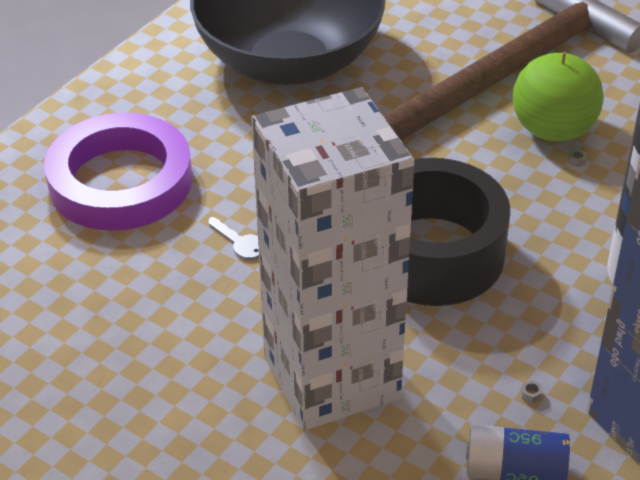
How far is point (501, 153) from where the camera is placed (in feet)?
3.536

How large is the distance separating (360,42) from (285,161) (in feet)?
1.208

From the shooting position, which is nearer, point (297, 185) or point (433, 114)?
point (297, 185)

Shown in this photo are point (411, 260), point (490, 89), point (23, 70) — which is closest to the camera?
point (411, 260)

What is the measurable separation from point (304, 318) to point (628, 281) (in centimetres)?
19.1

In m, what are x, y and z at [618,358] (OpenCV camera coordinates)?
(0.183, 0.073, 0.830)

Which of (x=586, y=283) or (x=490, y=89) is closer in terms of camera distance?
(x=586, y=283)

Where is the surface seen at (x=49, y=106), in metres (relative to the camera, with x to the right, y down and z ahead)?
(-0.225, -0.111, 1.125)

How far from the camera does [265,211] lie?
0.811m

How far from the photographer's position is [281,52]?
1.171 meters

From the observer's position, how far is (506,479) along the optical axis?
2.741ft

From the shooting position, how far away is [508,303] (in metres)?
0.959

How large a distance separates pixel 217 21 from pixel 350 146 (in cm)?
44.5

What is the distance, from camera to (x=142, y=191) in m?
1.012

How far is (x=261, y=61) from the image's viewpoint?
1080mm

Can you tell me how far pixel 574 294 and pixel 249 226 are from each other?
24.6 centimetres

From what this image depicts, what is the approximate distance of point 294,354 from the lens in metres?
0.842

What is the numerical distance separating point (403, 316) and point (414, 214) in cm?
19.1

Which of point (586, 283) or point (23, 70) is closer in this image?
point (586, 283)

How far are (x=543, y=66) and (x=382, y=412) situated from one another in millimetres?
327

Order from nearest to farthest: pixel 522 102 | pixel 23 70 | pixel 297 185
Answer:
pixel 297 185
pixel 522 102
pixel 23 70

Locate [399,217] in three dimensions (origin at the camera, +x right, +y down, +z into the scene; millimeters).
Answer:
(46, -13, 779)

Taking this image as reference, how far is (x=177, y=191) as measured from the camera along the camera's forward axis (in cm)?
102.4
